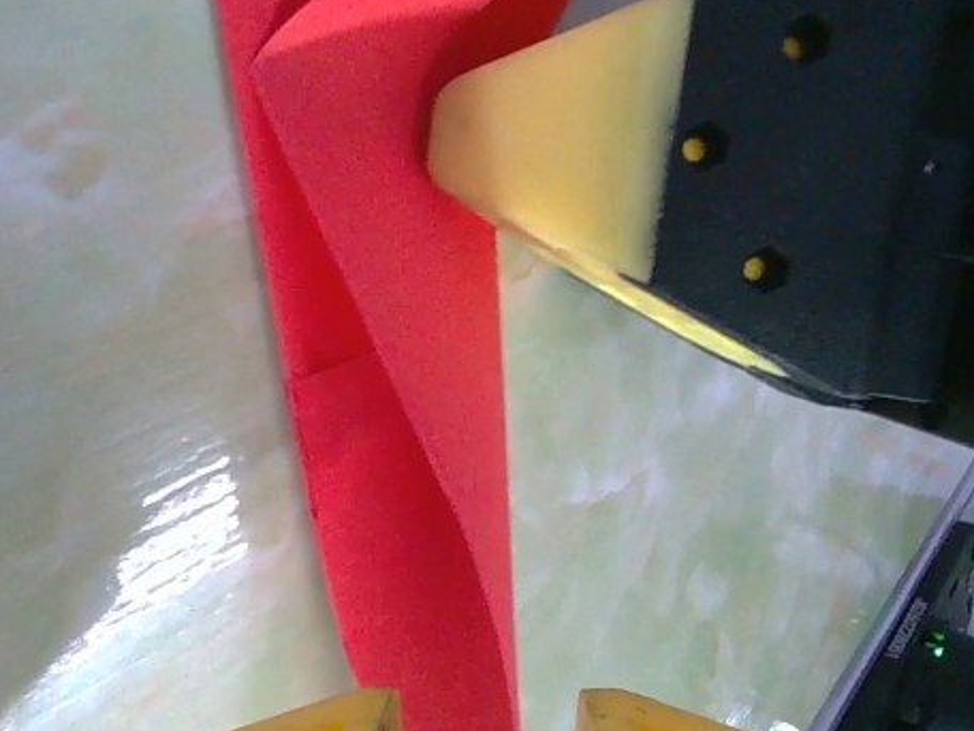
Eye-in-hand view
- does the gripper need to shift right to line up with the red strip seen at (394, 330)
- No.
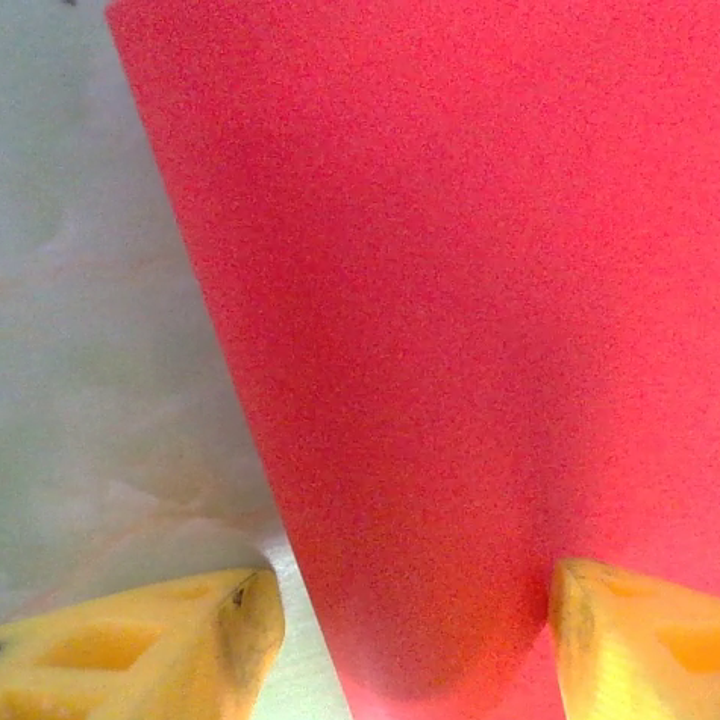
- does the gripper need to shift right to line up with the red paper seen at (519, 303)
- Yes.
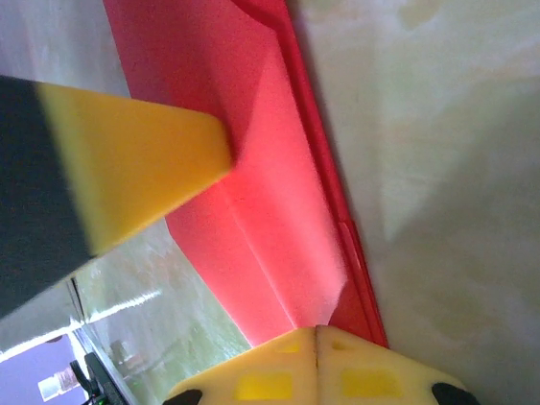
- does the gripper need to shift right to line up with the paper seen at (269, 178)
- No.
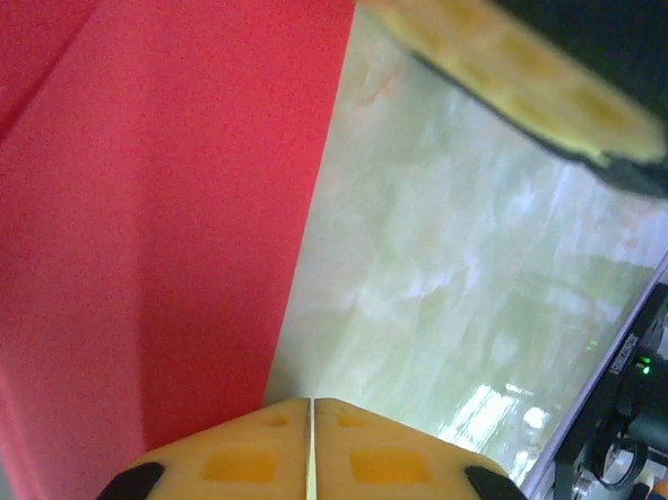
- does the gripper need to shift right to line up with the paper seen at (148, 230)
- No.
